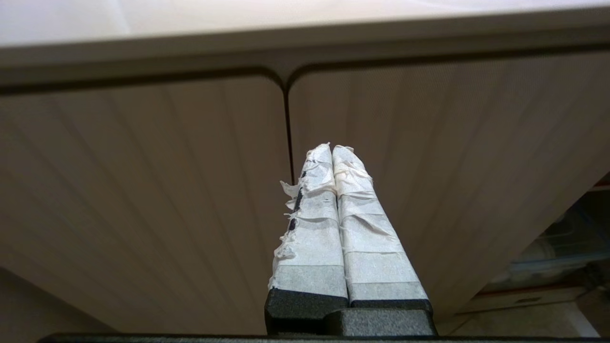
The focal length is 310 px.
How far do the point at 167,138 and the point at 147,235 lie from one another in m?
0.161

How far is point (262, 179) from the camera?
0.303m

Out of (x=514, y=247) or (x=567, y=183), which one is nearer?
(x=567, y=183)

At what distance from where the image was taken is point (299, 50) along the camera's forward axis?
0.218 m

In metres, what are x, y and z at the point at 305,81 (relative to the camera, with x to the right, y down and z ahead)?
(0.000, -0.070, 0.231)

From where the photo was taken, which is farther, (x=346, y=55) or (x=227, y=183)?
(x=227, y=183)

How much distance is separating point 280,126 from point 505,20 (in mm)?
183

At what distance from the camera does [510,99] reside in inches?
10.56

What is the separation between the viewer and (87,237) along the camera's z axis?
35.0 cm

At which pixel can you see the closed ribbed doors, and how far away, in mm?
(143, 190), 300 mm

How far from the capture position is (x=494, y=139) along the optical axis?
0.305 meters

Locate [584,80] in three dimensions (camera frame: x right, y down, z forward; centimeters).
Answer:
(24.2, -8.2, 26.3)

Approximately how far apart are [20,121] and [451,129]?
0.356m

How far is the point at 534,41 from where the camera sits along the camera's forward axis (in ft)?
0.762

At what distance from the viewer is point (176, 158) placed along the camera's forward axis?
0.892ft

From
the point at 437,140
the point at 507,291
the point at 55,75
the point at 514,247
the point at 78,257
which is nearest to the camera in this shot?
the point at 55,75

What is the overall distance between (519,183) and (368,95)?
10.27 inches

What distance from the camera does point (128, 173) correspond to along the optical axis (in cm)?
28.0
